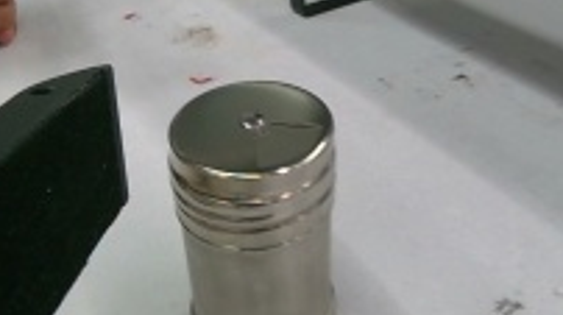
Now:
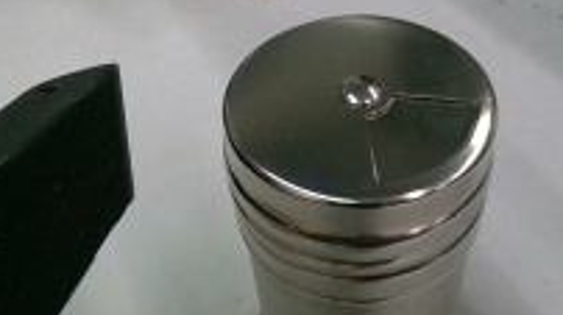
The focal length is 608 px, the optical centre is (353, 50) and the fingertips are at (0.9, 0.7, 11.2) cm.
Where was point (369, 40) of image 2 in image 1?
[260, 93]
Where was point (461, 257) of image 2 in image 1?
[321, 229]
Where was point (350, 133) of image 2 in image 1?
[246, 142]
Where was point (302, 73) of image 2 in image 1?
[218, 113]
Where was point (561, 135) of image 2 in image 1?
[428, 182]
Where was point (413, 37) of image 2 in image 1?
[289, 91]
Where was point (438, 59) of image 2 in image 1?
[303, 103]
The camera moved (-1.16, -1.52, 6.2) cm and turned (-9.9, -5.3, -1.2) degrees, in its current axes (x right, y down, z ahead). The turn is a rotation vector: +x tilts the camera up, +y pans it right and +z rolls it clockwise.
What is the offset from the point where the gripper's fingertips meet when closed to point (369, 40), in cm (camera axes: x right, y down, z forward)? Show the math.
In image 1: (260, 93)
Lens distortion: small
Without the rotation = (260, 93) rotated by (9.9, 5.3, 1.2) degrees = (317, -14)
Disparity in y = -14 - 40 = -54 px
Pixels from centre = -14 - 50 = -64 px
Depth = (focal length · move down - pixels from centre · move ahead) / disparity = (608 · (-1.52) - (-64) · 6.2) / (-54) = (-924.16 - (-396.8)) / (-54) = -527.36 / (-54) = 9.8 cm
Right of the camera = (x - centre x) · depth / focal length = (369 - 353) · 9.8 / 608 = 0.3 cm
Down from the camera = (y - centre y) · depth / focal length = (40 - 50) · 9.8 / 608 = -0.2 cm
From the fingertips = (right, down, depth) - fingertips = (0.3, -0.2, 9.8) - (0.9, 0.7, 11.2) = (-0.6, -0.9, -1.4) cm
Between the fingers? maybe
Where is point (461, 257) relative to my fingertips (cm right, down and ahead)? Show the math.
In image 1: (321, 229)
Lens distortion: small
Without the rotation = (321, 229) rotated by (9.9, 5.3, 1.2) degrees = (375, 119)
Disparity in y = 119 - 257 = -138 px
Pixels from centre = 119 - 50 = 69 px
Depth = (focal length · move down - pixels from centre · move ahead) / disparity = (608 · (-1.52) - 69 · 6.2) / (-138) = (-924.16 - 427.8) / (-138) = -1351.96 / (-138) = 9.8 cm
Right of the camera = (x - centre x) · depth / focal length = (461 - 353) · 9.8 / 608 = 1.7 cm
Down from the camera = (y - centre y) · depth / focal length = (257 - 50) · 9.8 / 608 = 3.3 cm
From the fingertips = (right, down, depth) - fingertips = (1.7, 3.3, 9.8) - (0.9, 0.7, 11.2) = (0.8, 2.6, -1.4) cm
Between the fingers? no
